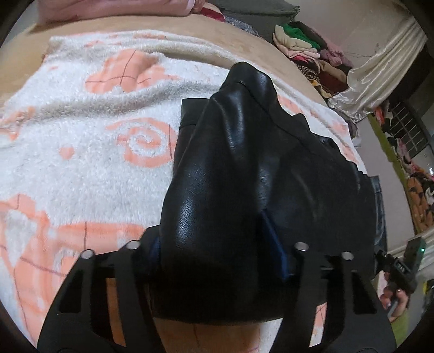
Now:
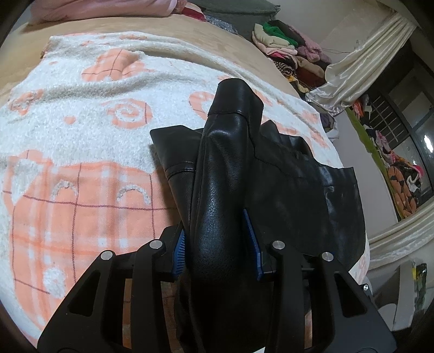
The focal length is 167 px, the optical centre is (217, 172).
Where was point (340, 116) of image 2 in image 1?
[362, 123]
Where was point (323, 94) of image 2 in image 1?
[345, 100]
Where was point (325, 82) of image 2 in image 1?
[347, 87]
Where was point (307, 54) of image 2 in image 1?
[329, 58]
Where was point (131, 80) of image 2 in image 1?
[148, 92]
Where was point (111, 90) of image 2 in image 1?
[121, 107]
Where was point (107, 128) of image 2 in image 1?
[118, 167]
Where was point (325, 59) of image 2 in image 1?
[347, 63]
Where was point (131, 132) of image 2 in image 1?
[152, 174]
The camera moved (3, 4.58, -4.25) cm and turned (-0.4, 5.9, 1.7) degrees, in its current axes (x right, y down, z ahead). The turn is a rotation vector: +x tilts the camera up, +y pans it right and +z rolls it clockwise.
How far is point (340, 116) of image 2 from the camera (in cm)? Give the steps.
Same point in image 1: (362, 123)
Lens distortion: too large to triangulate
Estimated depth: about 146.3 cm
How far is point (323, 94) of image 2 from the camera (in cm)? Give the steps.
Same point in image 1: (345, 100)
Lens distortion: too large to triangulate
Estimated depth: about 140.7 cm
